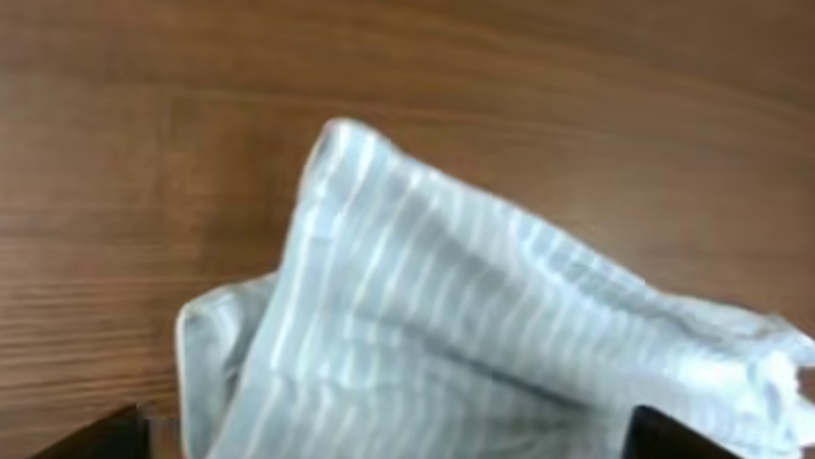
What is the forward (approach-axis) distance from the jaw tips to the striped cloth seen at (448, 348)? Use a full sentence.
The gripper's remaining advance to be level with the striped cloth seen at (448, 348) is 9.6 centimetres.
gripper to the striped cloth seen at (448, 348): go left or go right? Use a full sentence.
The striped cloth seen at (448, 348) is positioned to the gripper's right.
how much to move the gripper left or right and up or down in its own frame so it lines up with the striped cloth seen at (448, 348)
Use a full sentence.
The in-plane displacement from the gripper axis to the striped cloth seen at (448, 348) amounts to 2.3 centimetres to the right and 5.3 centimetres down.
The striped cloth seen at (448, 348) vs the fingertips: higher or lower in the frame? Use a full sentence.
In the frame, the striped cloth seen at (448, 348) appears higher than the fingertips.
